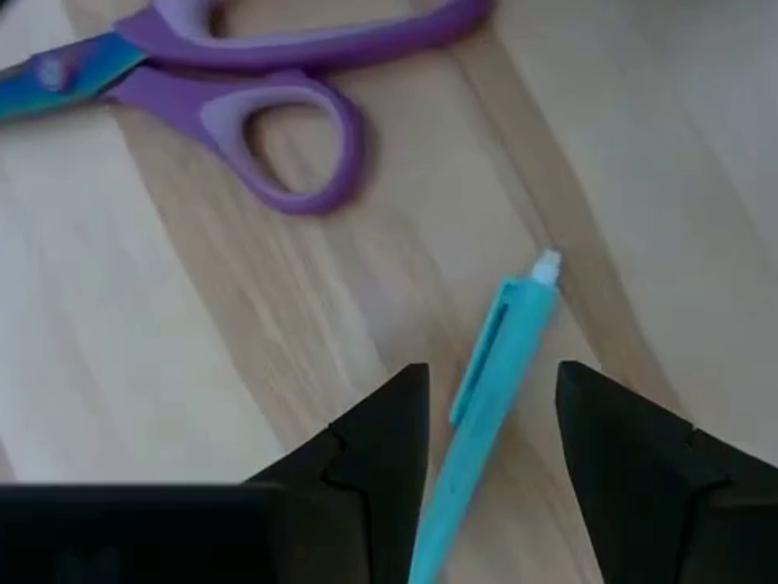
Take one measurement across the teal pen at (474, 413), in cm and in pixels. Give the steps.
True size ≈ 1.3 cm
Edge pixels: (452, 404), (501, 425)
Size in the image = √((501 − 452)² + (425 − 404)²) = 53 px
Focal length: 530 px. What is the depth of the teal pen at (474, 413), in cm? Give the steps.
Distance = focal length × true size / size in the image = 530 × 1.3 / 53 = 13.0 cm
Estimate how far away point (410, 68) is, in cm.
13.3
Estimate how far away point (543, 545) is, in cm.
12.6
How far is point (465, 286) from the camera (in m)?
0.130
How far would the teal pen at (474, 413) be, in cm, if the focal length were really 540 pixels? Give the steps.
Distance = focal length × true size / size in the image = 540 × 1.3 / 53 = 13.2 cm
